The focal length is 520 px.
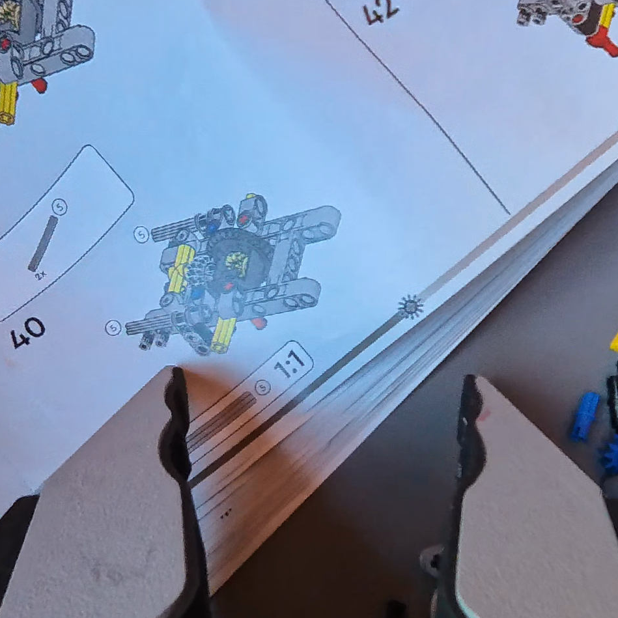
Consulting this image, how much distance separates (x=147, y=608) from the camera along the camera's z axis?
0.210ft

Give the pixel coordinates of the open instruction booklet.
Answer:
(214,82)

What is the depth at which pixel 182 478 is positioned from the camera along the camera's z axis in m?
0.107

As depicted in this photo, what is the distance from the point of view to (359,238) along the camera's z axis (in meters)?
0.158

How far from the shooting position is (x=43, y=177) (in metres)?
0.168

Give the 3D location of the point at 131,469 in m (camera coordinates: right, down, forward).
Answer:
(-0.032, 0.030, 0.092)

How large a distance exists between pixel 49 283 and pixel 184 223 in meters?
0.043

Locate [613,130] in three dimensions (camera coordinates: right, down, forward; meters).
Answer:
(0.086, -0.048, 0.159)

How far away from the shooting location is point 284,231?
160 mm

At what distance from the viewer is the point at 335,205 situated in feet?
0.527

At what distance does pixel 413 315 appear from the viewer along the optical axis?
0.152 m

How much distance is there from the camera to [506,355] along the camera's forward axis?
6.37 inches
